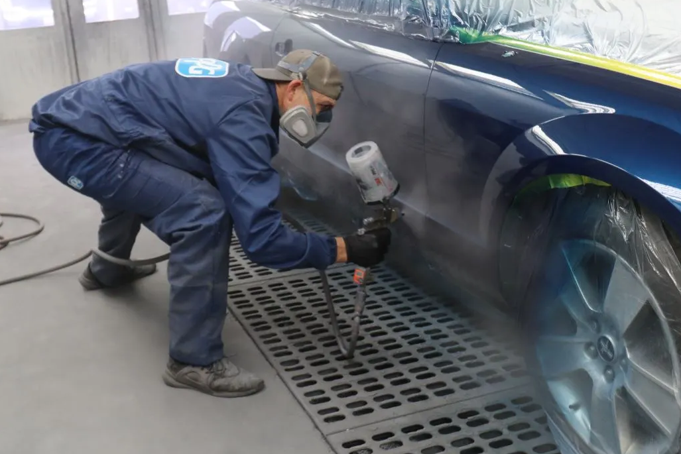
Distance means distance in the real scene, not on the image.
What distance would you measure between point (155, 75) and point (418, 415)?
131 cm

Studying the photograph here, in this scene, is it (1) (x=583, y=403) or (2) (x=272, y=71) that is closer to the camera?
(1) (x=583, y=403)

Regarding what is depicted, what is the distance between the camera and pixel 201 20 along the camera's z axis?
6737 mm

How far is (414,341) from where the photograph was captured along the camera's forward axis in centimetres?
262

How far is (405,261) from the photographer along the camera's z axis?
8.42ft

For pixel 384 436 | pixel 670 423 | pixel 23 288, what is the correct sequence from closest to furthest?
pixel 670 423
pixel 384 436
pixel 23 288

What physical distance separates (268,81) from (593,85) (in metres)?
1.04

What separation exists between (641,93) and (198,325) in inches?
55.7

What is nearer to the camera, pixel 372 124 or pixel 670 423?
pixel 670 423

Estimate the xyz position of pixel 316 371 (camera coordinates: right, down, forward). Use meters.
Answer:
(-0.08, 0.46, 2.48)

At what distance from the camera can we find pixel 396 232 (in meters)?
2.48

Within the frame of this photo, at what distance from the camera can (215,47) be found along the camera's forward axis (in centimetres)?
396

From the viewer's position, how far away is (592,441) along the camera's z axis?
1.83 metres

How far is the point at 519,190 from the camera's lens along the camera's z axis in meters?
1.90

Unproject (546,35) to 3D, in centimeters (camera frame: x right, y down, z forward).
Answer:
(54, -51, 207)

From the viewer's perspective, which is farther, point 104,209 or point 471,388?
point 104,209

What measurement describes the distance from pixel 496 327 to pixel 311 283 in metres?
0.79

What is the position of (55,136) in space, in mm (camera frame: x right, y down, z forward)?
(-919, -290, 2478)

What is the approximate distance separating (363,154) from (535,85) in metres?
0.60

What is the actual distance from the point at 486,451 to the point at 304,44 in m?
1.67

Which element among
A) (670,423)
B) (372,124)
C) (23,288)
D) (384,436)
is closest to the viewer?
(670,423)

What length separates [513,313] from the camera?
6.81ft

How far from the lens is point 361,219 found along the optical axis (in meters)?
2.74
